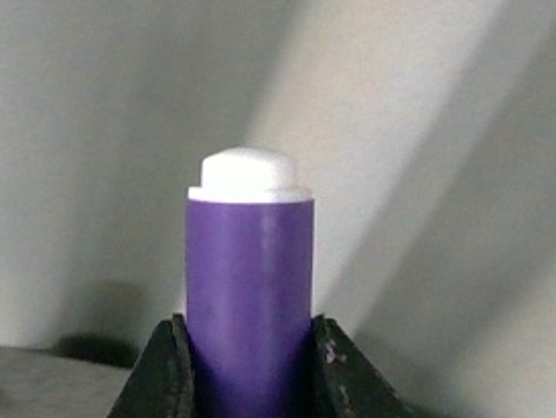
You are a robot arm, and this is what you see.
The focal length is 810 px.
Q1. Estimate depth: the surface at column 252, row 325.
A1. 8.9 centimetres

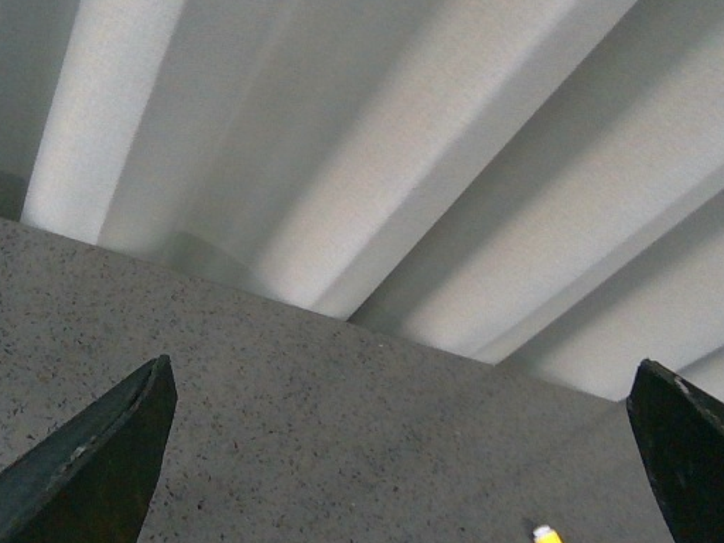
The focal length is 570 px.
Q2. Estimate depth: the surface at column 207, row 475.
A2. 29.2 centimetres

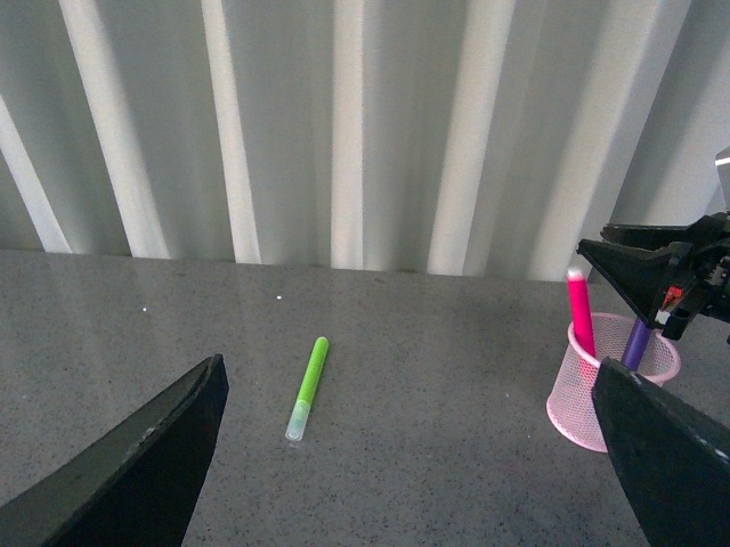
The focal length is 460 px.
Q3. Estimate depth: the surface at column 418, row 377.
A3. 49.0 centimetres

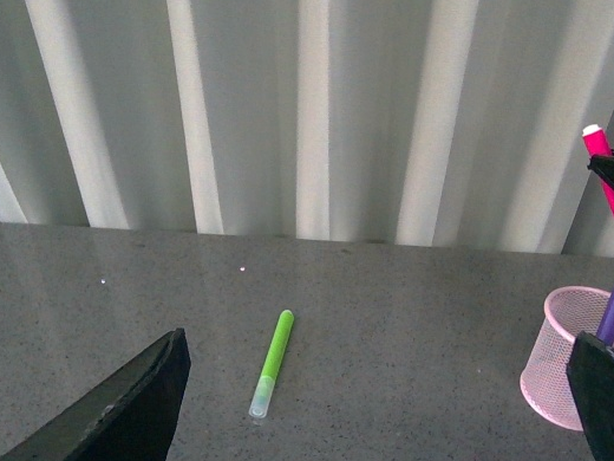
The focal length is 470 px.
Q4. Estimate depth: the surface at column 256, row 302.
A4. 55.4 centimetres

